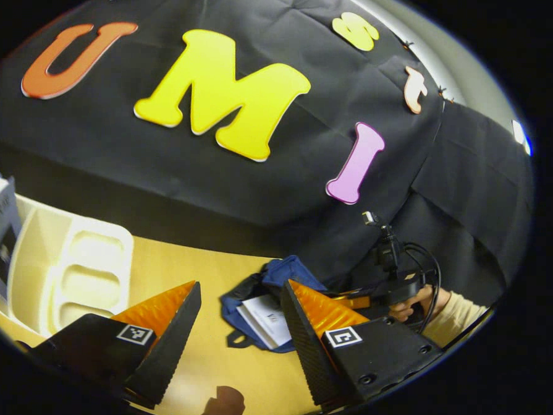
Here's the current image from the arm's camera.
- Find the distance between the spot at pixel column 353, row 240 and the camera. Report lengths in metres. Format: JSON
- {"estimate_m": 0.777}
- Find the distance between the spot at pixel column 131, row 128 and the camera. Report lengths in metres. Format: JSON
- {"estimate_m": 0.276}
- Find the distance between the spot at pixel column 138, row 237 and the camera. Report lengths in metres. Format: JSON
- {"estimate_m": 0.403}
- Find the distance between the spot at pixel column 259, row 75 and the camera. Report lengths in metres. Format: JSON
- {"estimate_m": 0.329}
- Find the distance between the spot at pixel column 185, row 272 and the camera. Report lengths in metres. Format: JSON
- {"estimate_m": 0.430}
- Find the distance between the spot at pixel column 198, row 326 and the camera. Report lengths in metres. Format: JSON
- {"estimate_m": 0.327}
